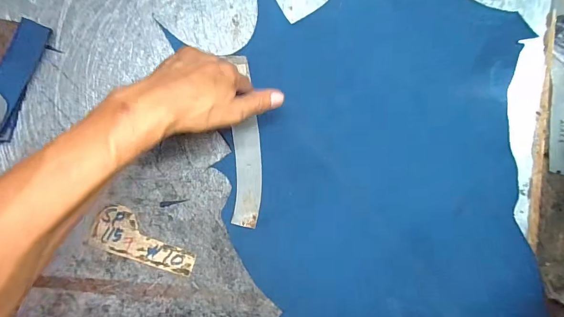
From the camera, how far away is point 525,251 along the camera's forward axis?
1.473ft

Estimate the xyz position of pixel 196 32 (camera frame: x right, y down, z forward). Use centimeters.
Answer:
(-10.5, -15.5, 41.4)

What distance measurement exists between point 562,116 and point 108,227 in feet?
2.110

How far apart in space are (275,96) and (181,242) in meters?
0.219

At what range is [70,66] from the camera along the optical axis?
1.309 feet

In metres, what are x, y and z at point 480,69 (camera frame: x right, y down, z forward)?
(0.266, -0.119, 0.452)

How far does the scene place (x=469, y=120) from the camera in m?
0.448

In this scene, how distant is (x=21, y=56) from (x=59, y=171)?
248mm

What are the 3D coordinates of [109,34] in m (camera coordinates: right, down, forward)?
(-0.207, -0.149, 0.403)

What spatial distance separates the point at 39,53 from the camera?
1.284 ft

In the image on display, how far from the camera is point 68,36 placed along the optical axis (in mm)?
399

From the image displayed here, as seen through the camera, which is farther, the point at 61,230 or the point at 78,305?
the point at 78,305

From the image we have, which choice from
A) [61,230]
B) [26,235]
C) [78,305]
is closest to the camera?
[26,235]

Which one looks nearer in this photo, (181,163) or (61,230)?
(61,230)

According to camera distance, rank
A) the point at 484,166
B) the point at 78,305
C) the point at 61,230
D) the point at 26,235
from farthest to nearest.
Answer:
the point at 484,166 → the point at 78,305 → the point at 61,230 → the point at 26,235

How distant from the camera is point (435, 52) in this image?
455 mm

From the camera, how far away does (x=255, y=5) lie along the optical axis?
1.373ft

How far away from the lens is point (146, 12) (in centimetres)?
40.7

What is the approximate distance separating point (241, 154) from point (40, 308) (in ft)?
0.977

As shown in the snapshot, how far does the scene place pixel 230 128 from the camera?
41.8cm

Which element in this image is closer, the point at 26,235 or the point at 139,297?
the point at 26,235

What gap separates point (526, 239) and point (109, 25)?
60.3 cm

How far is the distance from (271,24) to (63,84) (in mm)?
259
